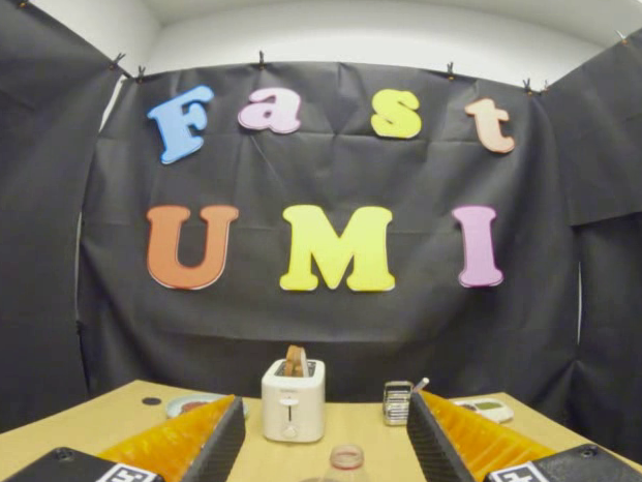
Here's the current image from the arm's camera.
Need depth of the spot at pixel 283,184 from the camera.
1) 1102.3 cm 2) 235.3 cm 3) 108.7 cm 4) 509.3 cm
3
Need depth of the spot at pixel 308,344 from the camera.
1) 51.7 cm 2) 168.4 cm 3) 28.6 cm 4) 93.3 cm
4
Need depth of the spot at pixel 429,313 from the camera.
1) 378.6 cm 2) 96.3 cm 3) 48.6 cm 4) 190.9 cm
2
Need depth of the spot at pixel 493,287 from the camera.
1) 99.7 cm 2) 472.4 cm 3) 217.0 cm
1
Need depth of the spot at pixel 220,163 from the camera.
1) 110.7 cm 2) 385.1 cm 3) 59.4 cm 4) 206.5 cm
1
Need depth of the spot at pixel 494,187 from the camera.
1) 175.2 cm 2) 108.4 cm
2
